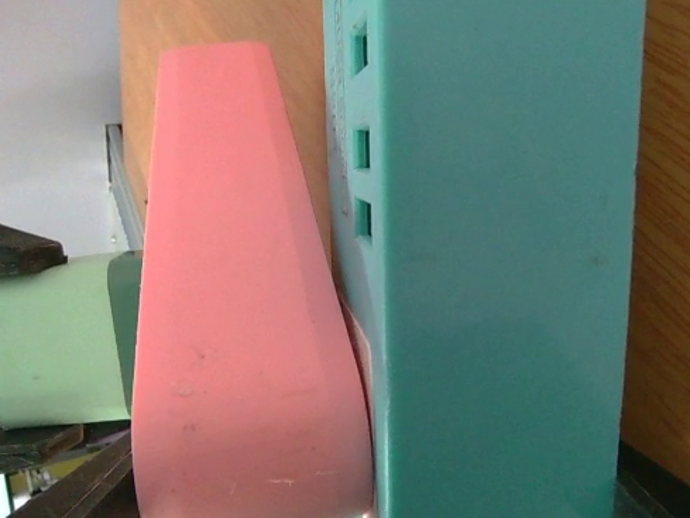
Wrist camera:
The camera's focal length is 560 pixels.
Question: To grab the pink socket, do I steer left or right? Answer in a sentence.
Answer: For alignment with the pink socket, the direction of travel is left.

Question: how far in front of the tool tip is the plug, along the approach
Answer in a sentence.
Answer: For the fingertips to be even with the plug, the arm must advance 0.038 metres.

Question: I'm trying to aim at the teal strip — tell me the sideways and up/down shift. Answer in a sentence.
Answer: To center the teal strip on the tool axis, the gripper moves 0.014 metres right and 0.044 metres up.

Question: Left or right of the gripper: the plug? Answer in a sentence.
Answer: To center on the plug, the arm must translate left.

